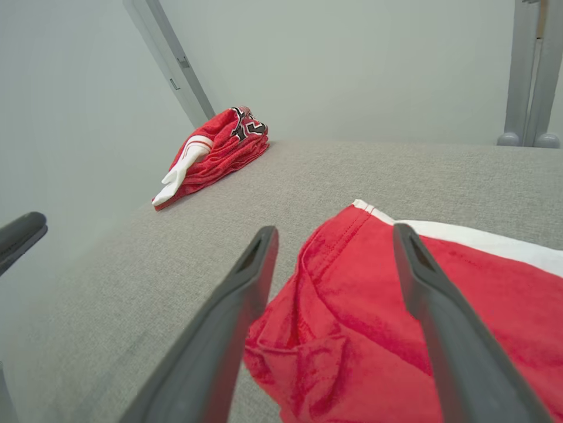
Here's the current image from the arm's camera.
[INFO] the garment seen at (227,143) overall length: 18.5 centimetres
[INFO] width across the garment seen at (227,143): 7.7 centimetres
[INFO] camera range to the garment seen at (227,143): 45.8 centimetres
